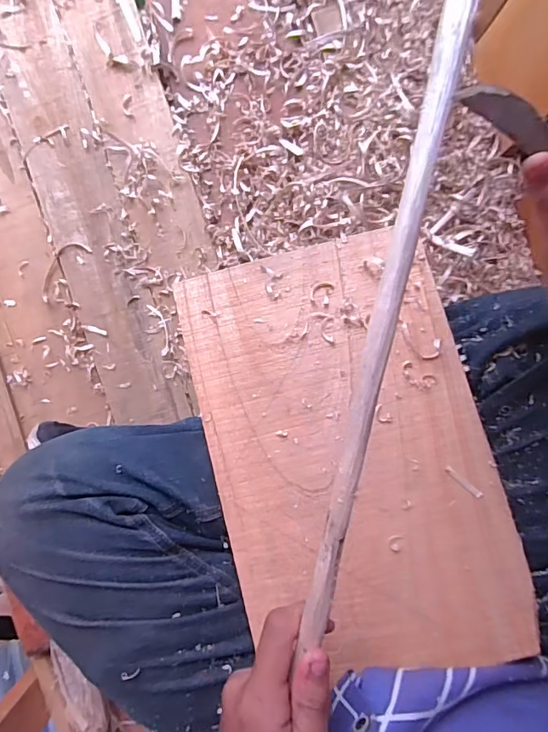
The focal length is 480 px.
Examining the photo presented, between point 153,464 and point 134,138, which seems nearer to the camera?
point 153,464

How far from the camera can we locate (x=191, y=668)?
0.36 m

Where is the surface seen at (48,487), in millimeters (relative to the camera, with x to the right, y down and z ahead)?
(-158, 85, 327)

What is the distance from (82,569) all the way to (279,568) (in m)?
0.14

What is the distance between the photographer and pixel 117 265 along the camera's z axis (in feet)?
1.80

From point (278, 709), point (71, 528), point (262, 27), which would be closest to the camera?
point (278, 709)

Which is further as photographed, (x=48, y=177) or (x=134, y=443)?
(x=48, y=177)

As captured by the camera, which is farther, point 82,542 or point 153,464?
point 153,464

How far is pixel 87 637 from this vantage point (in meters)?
0.34

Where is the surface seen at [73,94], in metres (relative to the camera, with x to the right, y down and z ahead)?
(-0.227, -0.307, 0.535)

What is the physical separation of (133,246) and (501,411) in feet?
1.37

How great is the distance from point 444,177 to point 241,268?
28.5 cm

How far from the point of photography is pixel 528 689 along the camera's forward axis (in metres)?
0.34

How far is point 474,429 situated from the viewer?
0.36 meters

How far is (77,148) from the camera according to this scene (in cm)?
53.8

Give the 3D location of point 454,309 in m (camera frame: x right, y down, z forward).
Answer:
(0.155, -0.048, 0.413)

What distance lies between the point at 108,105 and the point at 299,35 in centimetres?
22.7

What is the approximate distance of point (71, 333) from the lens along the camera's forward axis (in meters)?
0.55

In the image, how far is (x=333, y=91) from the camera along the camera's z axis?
0.53 m

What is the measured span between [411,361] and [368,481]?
0.316 feet

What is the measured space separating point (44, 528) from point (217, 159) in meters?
0.42

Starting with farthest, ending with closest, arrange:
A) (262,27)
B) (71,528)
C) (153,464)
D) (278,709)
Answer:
1. (262,27)
2. (153,464)
3. (71,528)
4. (278,709)

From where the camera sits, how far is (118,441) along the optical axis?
0.37 m
